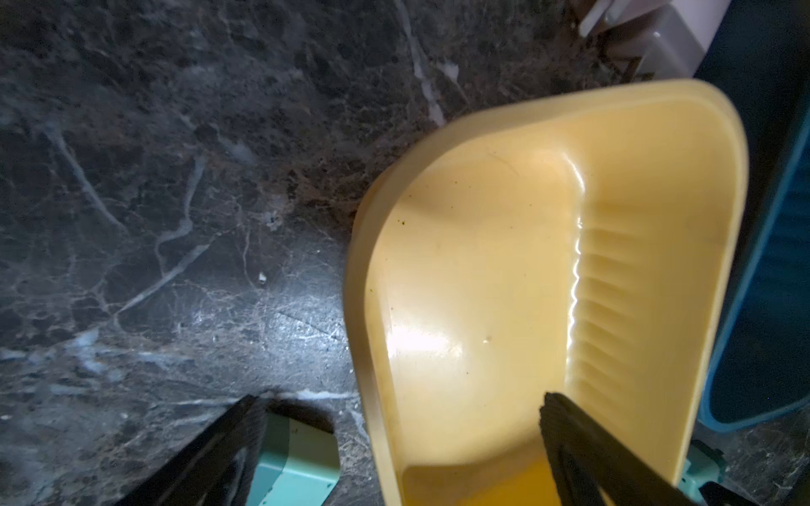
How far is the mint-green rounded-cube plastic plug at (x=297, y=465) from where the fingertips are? 7.7 centimetres.
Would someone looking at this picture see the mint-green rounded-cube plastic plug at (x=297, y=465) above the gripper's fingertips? No.
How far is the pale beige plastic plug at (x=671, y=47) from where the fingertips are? 19.4 centimetres.
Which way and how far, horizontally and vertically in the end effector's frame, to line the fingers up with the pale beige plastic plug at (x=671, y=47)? Right 12.9 centimetres; up 10.7 centimetres.
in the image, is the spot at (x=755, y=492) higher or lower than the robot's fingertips Lower.
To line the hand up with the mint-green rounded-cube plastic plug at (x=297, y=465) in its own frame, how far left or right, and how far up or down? Left 4.8 centimetres; down 5.9 centimetres.
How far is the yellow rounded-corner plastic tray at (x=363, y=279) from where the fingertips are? 4.7 centimetres.
